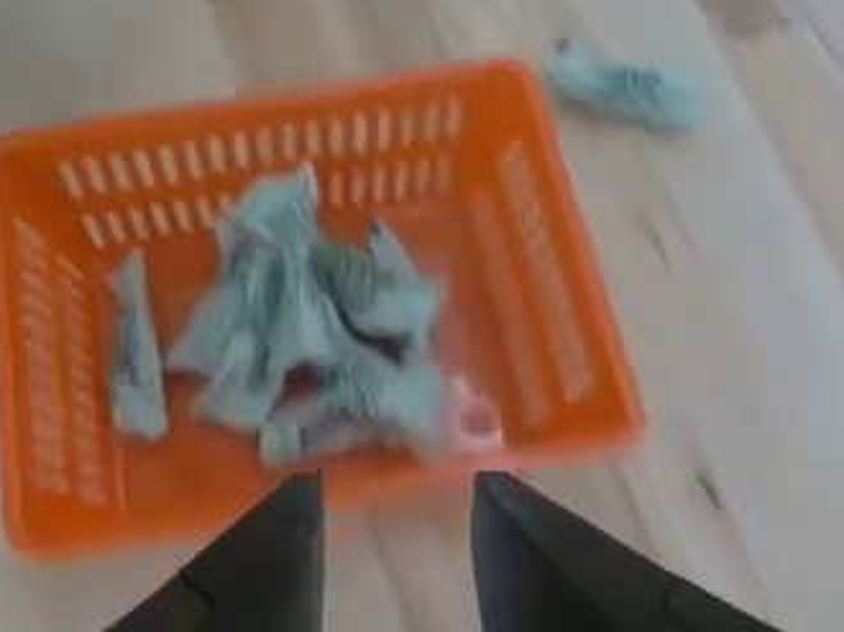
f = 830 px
| the orange bin at [49, 510] sideways distance from gripper | 8 cm left |
| the orange bin at [49, 510] approach depth from fingertips | 8 cm |
